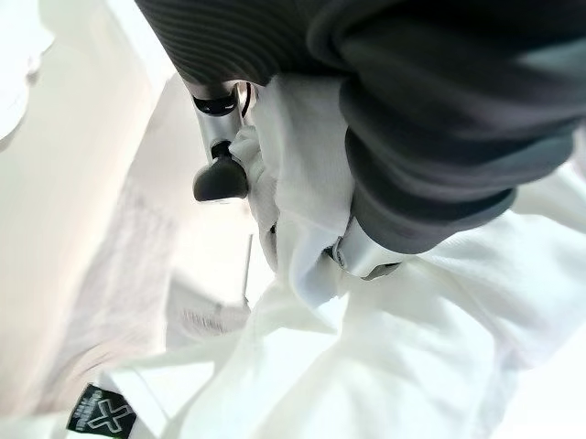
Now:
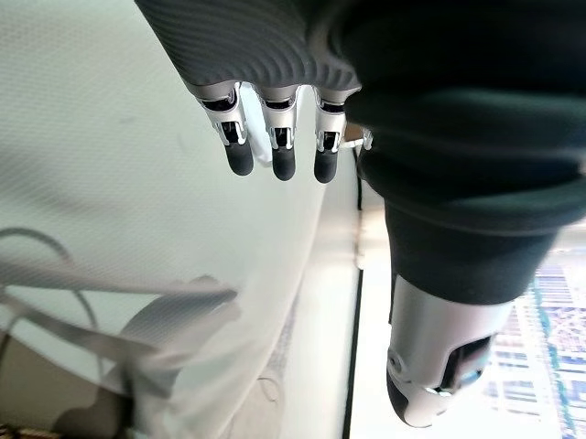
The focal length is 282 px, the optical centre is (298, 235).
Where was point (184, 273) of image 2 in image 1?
out of view
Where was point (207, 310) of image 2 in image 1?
out of view
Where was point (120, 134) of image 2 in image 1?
out of view
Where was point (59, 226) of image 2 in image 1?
out of view
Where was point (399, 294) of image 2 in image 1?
on the gripper
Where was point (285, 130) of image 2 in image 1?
moved
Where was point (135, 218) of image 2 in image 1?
out of view
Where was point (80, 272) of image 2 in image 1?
out of view
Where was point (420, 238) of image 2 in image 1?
on the gripper
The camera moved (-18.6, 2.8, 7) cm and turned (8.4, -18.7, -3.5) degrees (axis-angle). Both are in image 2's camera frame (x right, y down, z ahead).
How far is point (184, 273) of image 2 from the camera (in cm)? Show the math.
Same point in image 1: out of view, so can't triangulate
Depth ≈ 25.1 cm
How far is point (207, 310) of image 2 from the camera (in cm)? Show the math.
Same point in image 1: out of view, so can't triangulate
Depth ≈ 28.7 cm
